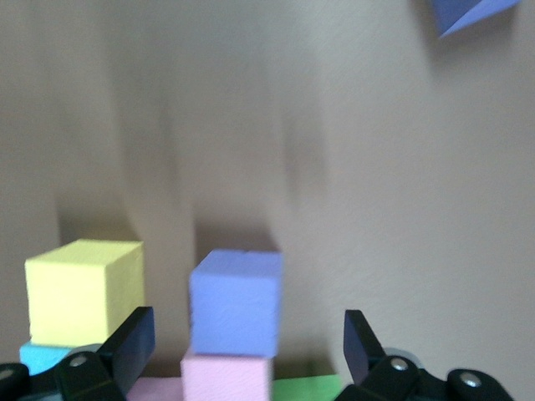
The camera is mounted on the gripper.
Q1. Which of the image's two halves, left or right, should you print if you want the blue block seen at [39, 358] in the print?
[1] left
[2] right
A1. 1

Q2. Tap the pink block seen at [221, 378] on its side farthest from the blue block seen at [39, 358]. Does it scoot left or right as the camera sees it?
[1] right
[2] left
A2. 2

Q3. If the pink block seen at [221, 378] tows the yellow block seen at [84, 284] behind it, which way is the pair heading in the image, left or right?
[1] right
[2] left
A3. 1

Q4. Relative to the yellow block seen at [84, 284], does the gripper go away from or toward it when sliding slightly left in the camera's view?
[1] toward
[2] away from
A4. 1

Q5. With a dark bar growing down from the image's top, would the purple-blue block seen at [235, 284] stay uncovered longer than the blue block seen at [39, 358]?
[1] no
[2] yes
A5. 1

